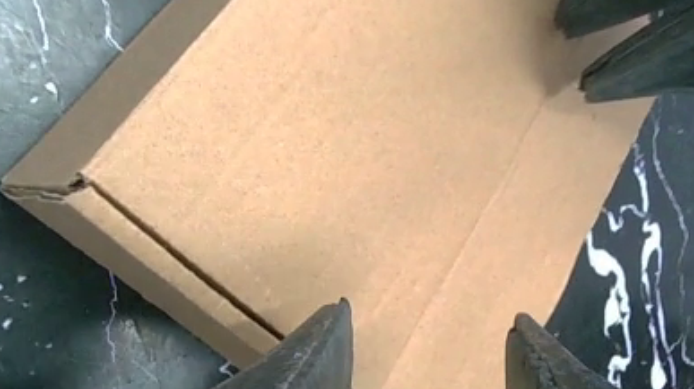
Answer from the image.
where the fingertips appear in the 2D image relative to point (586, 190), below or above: below
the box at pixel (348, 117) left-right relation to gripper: left
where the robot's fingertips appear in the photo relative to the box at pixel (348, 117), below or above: below
